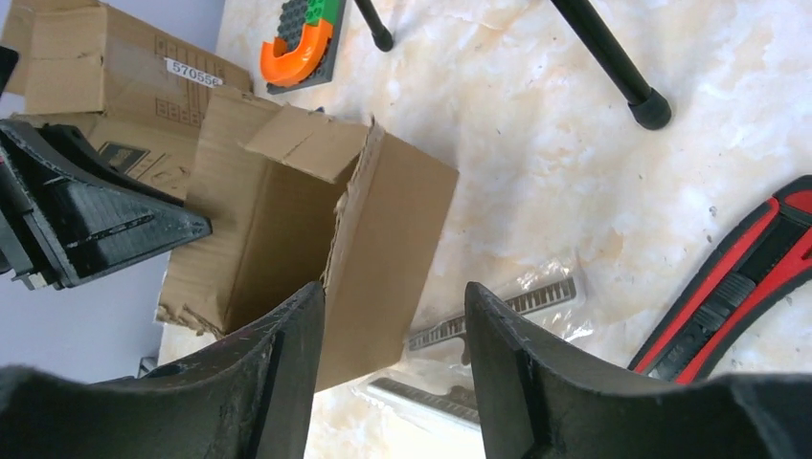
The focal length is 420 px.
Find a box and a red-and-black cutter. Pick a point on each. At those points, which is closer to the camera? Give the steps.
Box: pixel (365, 214), depth ≈ 25.4 cm
Red-and-black cutter: pixel (756, 267), depth ≈ 20.7 cm
Depths: 20.7 < 25.4
Closer: red-and-black cutter
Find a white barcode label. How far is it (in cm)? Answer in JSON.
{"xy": [176, 67], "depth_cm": 50.9}
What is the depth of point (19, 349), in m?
0.61
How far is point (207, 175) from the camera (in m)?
0.27
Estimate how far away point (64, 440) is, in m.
0.04
